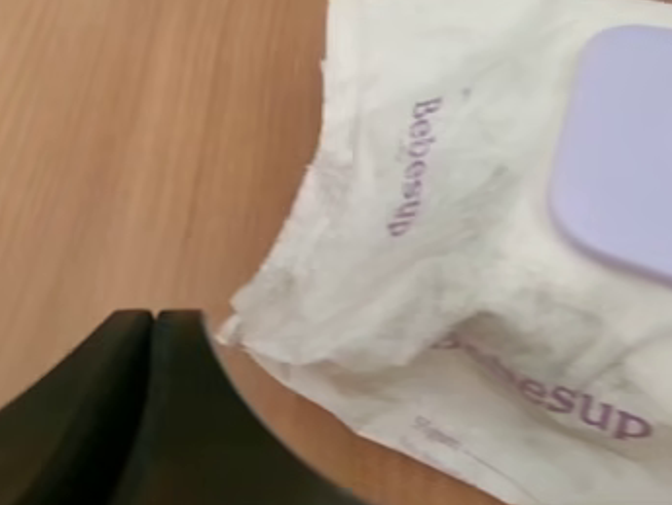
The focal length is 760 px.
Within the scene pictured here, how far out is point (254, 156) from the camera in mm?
254

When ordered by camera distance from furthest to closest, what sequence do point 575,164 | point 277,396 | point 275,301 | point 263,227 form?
point 263,227, point 277,396, point 275,301, point 575,164

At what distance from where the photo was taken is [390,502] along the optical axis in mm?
203

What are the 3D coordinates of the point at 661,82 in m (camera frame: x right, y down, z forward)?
(0.067, -0.036, 0.165)

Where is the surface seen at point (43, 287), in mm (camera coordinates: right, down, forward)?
(-94, 12, 236)

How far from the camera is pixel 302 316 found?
0.602ft

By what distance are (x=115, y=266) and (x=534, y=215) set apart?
0.137m

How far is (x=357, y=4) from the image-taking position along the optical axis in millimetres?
223

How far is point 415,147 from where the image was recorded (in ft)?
0.653

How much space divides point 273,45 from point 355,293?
13.1cm

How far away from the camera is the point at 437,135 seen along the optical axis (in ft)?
0.641

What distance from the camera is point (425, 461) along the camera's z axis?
0.195 metres

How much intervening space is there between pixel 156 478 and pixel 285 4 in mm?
240

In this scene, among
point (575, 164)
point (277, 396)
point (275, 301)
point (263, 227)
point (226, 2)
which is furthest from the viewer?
point (226, 2)

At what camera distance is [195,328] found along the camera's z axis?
125mm

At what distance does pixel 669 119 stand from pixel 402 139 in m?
0.066

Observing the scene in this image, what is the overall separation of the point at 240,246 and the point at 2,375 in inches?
3.26

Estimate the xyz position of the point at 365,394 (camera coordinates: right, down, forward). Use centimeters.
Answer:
(0.7, 3.4, 18.8)

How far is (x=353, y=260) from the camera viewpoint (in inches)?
7.55

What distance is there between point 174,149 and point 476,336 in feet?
0.452

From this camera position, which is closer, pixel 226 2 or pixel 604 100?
pixel 604 100

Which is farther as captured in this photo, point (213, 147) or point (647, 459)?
point (213, 147)

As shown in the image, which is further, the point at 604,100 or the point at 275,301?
the point at 275,301
